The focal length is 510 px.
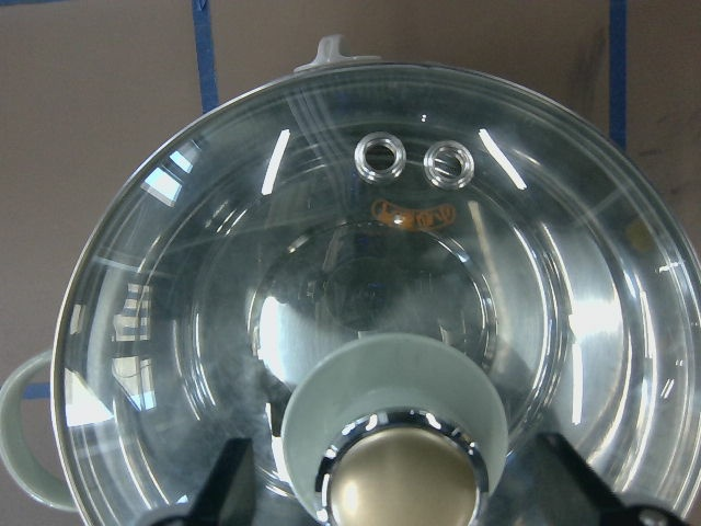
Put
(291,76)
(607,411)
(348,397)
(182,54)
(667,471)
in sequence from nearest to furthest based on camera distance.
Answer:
(348,397) → (291,76) → (667,471) → (607,411) → (182,54)

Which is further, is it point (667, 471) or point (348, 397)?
point (667, 471)

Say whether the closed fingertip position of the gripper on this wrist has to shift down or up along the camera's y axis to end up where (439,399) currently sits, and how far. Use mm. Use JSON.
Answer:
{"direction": "up", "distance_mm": 23}

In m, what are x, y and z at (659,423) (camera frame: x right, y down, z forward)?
(0.117, 0.063, 0.194)

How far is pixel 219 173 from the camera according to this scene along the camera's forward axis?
0.187 m

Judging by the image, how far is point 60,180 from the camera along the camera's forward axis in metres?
0.305

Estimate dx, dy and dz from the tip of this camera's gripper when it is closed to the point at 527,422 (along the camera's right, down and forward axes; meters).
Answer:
(0.074, 0.021, 0.093)

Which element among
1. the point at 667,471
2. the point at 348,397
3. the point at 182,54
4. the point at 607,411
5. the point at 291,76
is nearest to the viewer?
the point at 348,397

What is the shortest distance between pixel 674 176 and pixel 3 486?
474mm

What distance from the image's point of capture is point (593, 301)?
0.702 ft

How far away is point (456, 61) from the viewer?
29.8 cm

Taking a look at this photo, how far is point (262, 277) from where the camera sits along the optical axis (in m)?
0.257

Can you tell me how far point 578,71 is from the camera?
0.298m

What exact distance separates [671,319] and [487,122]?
0.099 metres

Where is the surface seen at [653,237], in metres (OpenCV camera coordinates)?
(0.105, -0.008, 0.178)

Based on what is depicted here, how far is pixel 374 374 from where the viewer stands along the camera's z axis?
0.143 meters

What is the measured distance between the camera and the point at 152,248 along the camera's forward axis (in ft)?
0.625

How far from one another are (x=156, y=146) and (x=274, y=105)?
0.161 m

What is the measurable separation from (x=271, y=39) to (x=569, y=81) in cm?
17.7

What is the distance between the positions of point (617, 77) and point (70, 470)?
33.9cm

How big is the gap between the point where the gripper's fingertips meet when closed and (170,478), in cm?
11.0

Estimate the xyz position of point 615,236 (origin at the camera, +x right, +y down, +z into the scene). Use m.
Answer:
(0.096, -0.009, 0.188)

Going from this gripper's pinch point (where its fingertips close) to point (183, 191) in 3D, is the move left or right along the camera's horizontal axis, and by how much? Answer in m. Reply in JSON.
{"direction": "left", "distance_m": 0.074}

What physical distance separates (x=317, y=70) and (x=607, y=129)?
21.4cm

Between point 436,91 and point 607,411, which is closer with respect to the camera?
point 436,91

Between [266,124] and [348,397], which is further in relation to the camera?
[266,124]

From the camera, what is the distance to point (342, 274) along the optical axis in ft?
0.890
